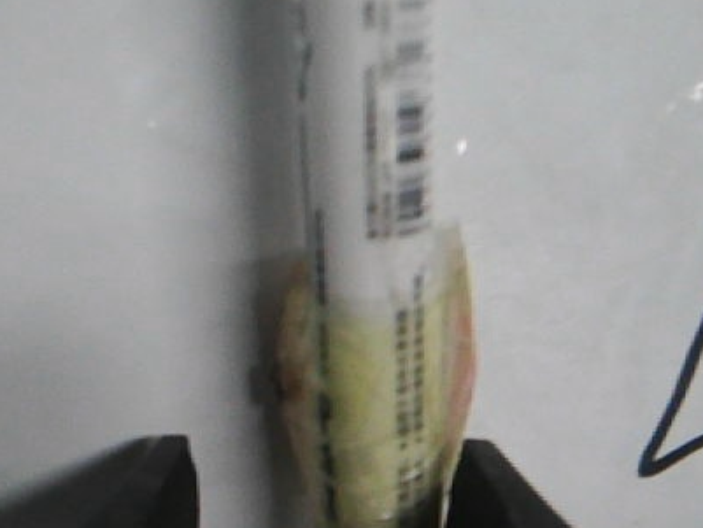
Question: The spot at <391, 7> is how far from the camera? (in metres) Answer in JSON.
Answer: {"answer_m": 0.089}

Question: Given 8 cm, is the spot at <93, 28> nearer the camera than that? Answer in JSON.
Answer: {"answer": false}

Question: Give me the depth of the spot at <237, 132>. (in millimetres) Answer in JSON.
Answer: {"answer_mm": 114}

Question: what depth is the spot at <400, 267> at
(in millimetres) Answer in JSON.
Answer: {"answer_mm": 99}

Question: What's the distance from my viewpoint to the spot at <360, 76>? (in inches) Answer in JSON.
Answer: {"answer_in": 3.6}

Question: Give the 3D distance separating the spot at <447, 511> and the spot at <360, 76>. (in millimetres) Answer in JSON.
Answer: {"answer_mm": 58}

